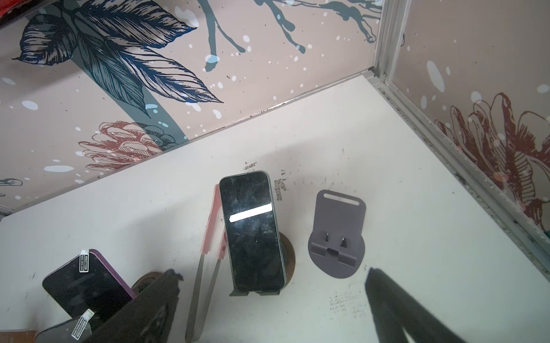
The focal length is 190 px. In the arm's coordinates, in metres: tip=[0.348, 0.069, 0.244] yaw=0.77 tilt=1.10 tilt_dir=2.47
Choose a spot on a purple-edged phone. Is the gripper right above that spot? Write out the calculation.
Purple-edged phone: pixel (96, 289)
Where the gripper would land: (312, 302)
Offset right in the picture ≈ -0.282 m
Offset up in the picture ≈ 0.015 m
Picture right, in the arm's axes = (cos(yaw), sin(yaw)) = (cos(0.77), sin(0.77)) = (0.718, 0.696)
Picture up, in the arm's axes = (-sin(yaw), cos(yaw)) = (-0.696, 0.718)
Move = offset right * picture right + offset up * picture up = -0.282 * (0.718, 0.696) + 0.015 * (-0.696, 0.718) = (-0.213, -0.186) m
New position = tip + move = (0.348, 0.069) + (-0.213, -0.186) = (0.135, -0.117) m
Distance to move = sqrt((-0.213)^2 + (-0.186)^2) = 0.283 m
Lined up (within 0.02 m)? 0.283 >= 0.02, so no
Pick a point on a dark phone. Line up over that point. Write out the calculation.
Dark phone: pixel (245, 189)
Where the gripper would land: (312, 302)
Offset right in the picture ≈ -0.063 m
Offset up in the picture ≈ 0.112 m
Picture right, in the arm's axes = (cos(yaw), sin(yaw)) = (cos(0.77), sin(0.77)) = (0.718, 0.696)
Picture up, in the arm's axes = (-sin(yaw), cos(yaw)) = (-0.696, 0.718)
Move = offset right * picture right + offset up * picture up = -0.063 * (0.718, 0.696) + 0.112 * (-0.696, 0.718) = (-0.123, 0.037) m
New position = tip + move = (0.348, 0.069) + (-0.123, 0.037) = (0.225, 0.106) m
Distance to move = sqrt((-0.123)^2 + 0.037^2) = 0.128 m
Lined up already (within 0.02 m)? 0.128 >= 0.02, so no
